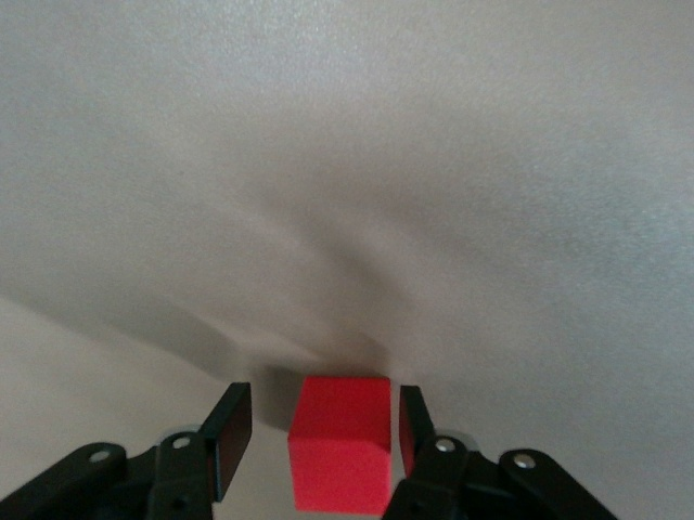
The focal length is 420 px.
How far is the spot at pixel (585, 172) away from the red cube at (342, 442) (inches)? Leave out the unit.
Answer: 4.5
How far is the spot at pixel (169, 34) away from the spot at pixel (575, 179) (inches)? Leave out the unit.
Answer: 5.3
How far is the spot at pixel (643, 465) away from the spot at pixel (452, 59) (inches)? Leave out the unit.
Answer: 6.6
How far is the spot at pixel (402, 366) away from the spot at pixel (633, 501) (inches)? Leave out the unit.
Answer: 4.4
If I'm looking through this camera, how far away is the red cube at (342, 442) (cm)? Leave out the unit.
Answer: 13.3
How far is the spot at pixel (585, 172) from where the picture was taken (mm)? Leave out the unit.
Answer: 130
